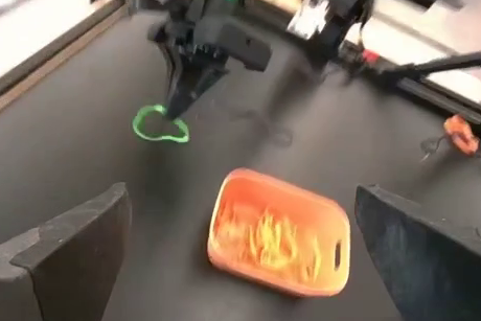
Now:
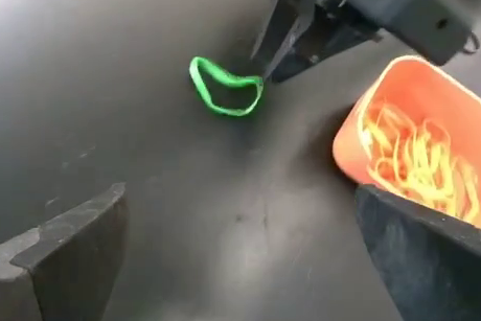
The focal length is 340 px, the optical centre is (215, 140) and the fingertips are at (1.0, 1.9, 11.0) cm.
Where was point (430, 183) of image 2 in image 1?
[280, 254]
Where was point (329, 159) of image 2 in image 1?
[206, 262]
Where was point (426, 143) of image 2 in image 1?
[270, 225]
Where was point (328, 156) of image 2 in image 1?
[205, 260]
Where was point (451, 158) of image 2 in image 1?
[291, 229]
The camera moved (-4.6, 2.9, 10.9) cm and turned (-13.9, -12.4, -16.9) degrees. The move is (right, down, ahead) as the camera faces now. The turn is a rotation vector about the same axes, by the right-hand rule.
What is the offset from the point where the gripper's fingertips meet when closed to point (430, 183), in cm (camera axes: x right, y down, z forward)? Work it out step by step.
Match in image 1: (280, 254)
Lens distortion: small
Corrected for the turn = (280, 254) rotated by (13.9, 12.4, 16.9) degrees = (329, 197)
Disparity in x = 329 - 430 = -101 px
Pixels from centre = 329 - 215 = 114 px
Depth = (focal length · move right - pixels from centre · move ahead) / disparity = (340 · (-4.6) - 114 · 10.9) / (-101) = (-1564 - 1242.6) / (-101) = -2806.6 / (-101) = 27.8 cm
Right of the camera ≈ 17.8 cm
Down from the camera ≈ 3.5 cm
Offset = (right, down, depth) - fingertips = (17.8, 3.5, 27.8) - (1.0, 1.9, 11.0) = (16.8, 1.6, 16.8) cm
Would the fingertips close on that exact spot? no
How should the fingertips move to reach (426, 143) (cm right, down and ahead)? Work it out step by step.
Match in image 1: (270, 225)
Lens distortion: small
Corrected for the turn = (270, 225) rotated by (13.9, 12.4, 16.9) degrees = (329, 167)
Disparity in x = 329 - 426 = -97 px
Pixels from centre = 329 - 215 = 114 px
Depth = (focal length · move right - pixels from centre · move ahead) / disparity = (340 · (-4.6) - 114 · 10.9) / (-97) = (-1564 - 1242.6) / (-97) = -2806.6 / (-97) = 28.9 cm
Right of the camera ≈ 18.1 cm
Down from the camera ≈ 0.3 cm
Offset = (right, down, depth) - fingertips = (18.1, 0.3, 28.9) - (1.0, 1.9, 11.0) = (17.1, -1.6, 17.9) cm
Would the fingertips close on that exact spot? no
